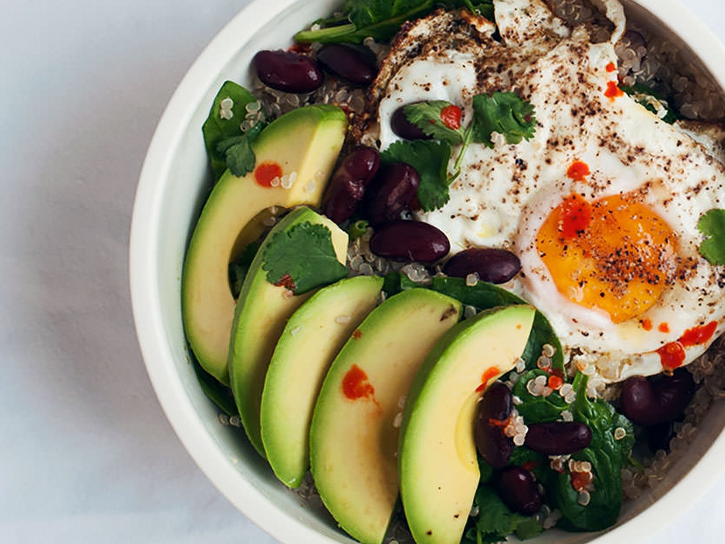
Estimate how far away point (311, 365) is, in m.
0.51
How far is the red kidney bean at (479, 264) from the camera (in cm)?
52.6
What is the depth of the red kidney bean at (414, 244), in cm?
52.2
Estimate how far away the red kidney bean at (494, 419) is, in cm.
51.9
